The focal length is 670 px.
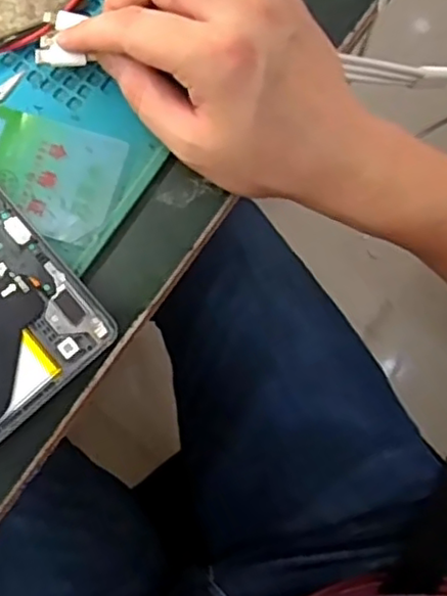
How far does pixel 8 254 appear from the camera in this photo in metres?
0.283

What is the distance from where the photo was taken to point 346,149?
29.1cm

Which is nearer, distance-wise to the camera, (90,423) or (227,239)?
(227,239)

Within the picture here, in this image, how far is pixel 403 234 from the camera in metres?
0.312

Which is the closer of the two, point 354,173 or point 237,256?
point 354,173

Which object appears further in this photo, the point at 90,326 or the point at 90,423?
the point at 90,423

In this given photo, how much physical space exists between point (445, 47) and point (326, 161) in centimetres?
111.6

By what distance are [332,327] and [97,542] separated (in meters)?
0.258

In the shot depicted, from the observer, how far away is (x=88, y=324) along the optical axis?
28.5 centimetres

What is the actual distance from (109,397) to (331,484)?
0.577m

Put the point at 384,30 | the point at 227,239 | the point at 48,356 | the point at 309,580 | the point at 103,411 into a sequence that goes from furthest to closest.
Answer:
the point at 384,30, the point at 103,411, the point at 227,239, the point at 309,580, the point at 48,356

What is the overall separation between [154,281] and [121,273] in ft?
0.052

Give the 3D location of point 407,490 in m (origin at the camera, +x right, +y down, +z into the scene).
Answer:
(0.130, 0.135, 0.531)

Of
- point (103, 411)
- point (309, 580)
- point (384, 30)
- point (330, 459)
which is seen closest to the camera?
point (309, 580)

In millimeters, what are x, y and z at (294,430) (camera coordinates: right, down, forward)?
(52, 99, 545)

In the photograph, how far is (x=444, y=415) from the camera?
1128 millimetres

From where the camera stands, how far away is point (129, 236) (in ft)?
0.992

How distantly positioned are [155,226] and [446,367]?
2.813 feet

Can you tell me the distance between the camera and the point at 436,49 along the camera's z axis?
1.274m

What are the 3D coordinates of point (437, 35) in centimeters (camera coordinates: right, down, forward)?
(39.6, -49.1, 125.6)

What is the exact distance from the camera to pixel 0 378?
27.6 cm

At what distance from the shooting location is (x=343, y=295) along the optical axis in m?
1.105

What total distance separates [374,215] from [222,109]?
0.277 feet
